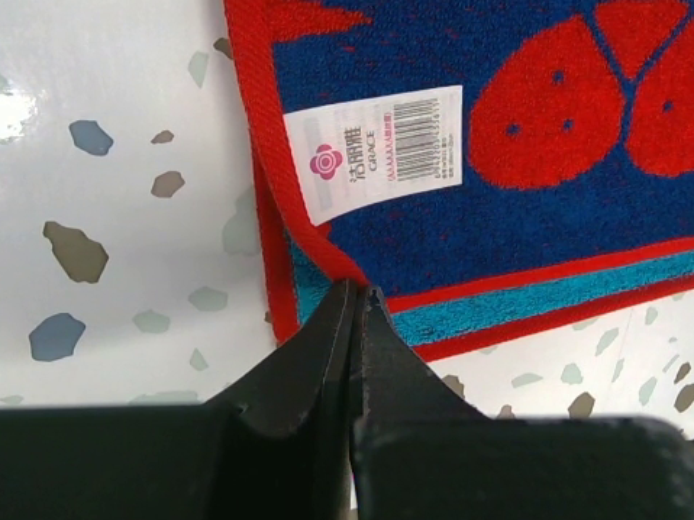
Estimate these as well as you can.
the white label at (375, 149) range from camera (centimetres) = 16
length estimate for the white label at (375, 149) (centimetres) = 5
